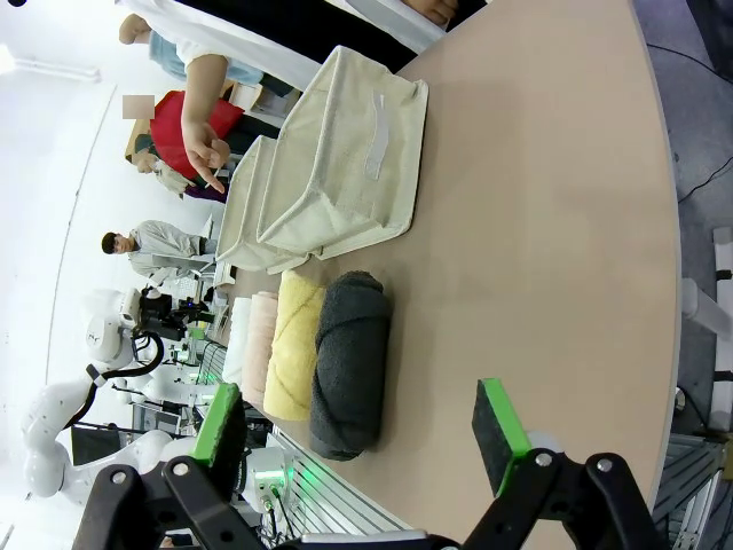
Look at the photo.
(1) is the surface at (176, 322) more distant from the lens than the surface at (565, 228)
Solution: yes
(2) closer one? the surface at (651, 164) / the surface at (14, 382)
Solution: the surface at (651, 164)
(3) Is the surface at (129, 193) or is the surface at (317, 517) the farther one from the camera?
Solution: the surface at (129, 193)
